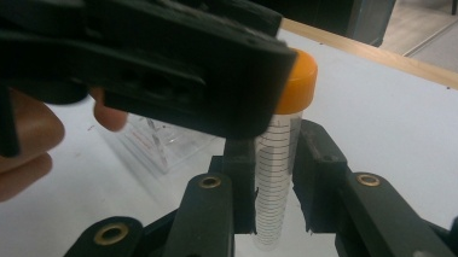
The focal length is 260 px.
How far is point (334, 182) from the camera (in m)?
0.076
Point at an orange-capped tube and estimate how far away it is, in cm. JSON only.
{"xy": [274, 142], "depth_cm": 8.0}
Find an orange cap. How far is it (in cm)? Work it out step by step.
Location: (296, 98)
Opposite edges: (291, 112), (309, 55)
Size in pixels = sqrt((309 - 291)^2 + (112 - 55)^2) = 60 px
Actual size: about 1.6 cm
Depth = focal length * actual size / size in pixels = 260 * 1.6 / 60 = 6.9 cm
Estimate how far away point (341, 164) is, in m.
0.075
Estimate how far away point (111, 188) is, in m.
0.225
